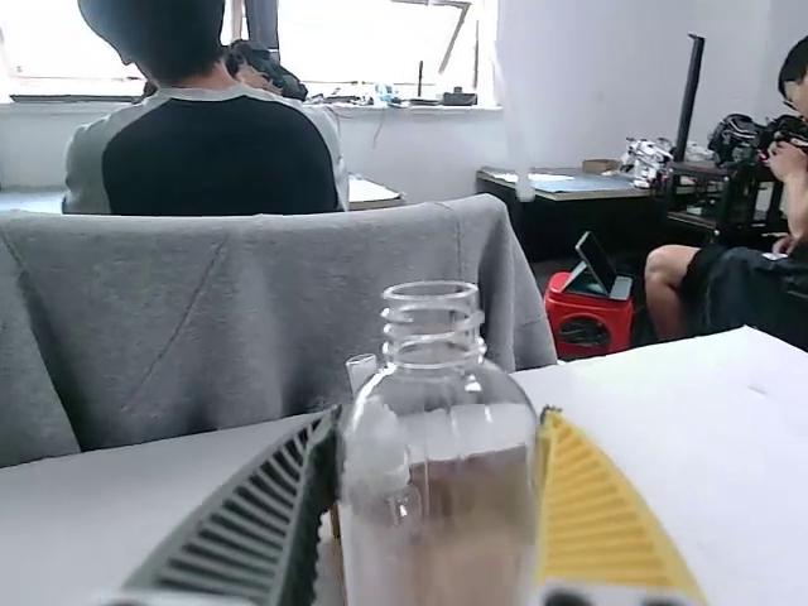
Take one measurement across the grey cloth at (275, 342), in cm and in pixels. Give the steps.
Physical span ≈ 18.7 cm
Edge pixels: (270, 217), (278, 416)
Span in pixels = √((278 − 270)² + (416 − 217)²) = 199 px
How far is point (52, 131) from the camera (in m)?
1.898
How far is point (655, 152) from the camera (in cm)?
189.9
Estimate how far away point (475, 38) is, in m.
2.435
